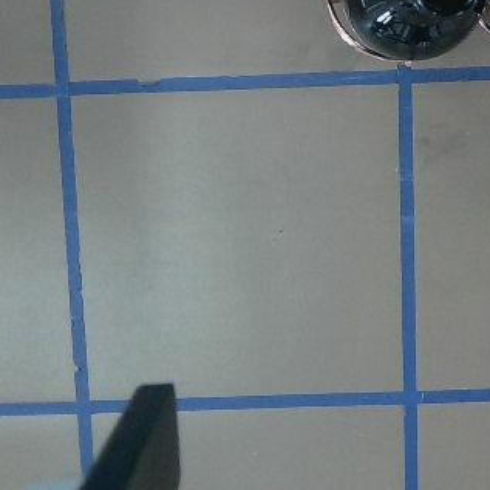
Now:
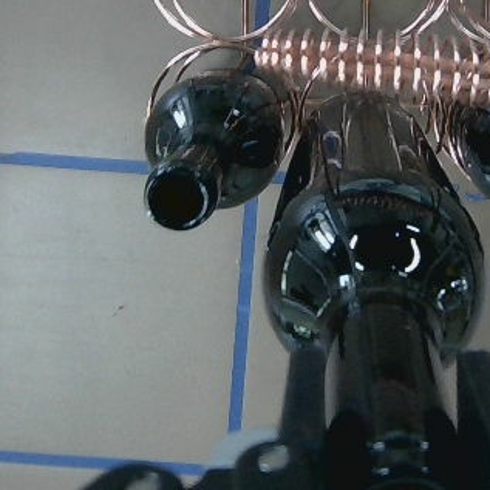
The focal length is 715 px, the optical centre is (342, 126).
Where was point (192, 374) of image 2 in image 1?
[361, 295]
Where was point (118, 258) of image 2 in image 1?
[274, 179]
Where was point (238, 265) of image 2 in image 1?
[399, 172]
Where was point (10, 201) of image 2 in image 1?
[158, 131]
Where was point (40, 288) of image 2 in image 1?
[197, 219]
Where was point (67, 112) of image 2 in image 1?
[209, 30]
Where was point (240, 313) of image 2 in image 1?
[405, 223]
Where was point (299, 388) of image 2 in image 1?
on the gripper
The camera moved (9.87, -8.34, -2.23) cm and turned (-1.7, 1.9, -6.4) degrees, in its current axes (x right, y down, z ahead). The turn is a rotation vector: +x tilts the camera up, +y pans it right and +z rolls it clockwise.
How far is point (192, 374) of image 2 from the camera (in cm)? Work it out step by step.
Match in image 1: (361, 295)
Lens distortion: small
Corrected for the turn = (361, 295) rotated by (1.7, -1.9, 6.4) degrees = (320, 273)
Parallax in x = 320 - 192 = 128 px
Pixels from centre = 320 - 342 = -22 px
Depth = (focal length * move right - pixels from centre * move ahead) / parallax = (715 * 9.87 - (-22) * (-2.23)) / 128 = (7057.05 - 49.06) / 128 = 7007.99 / 128 = 54.7 cm
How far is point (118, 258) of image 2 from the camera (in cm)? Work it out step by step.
Match in image 1: (274, 179)
Lens distortion: small
Corrected for the turn = (274, 179) rotated by (1.7, -1.9, 6.4) degrees = (246, 149)
Parallax in x = 246 - 118 = 128 px
Pixels from centre = 246 - 342 = -96 px
Depth = (focal length * move right - pixels from centre * move ahead) / parallax = (715 * 9.87 - (-96) * (-2.23)) / 128 = (7057.05 - 214.08) / 128 = 6842.97 / 128 = 53.5 cm
